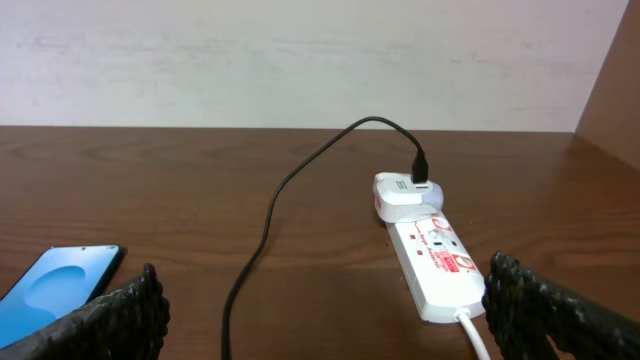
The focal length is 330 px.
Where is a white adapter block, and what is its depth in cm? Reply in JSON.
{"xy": [445, 279], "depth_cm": 28.2}
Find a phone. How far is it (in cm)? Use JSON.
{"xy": [67, 276], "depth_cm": 29.5}
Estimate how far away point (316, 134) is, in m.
0.60
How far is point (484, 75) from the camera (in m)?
0.58
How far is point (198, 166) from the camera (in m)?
0.49
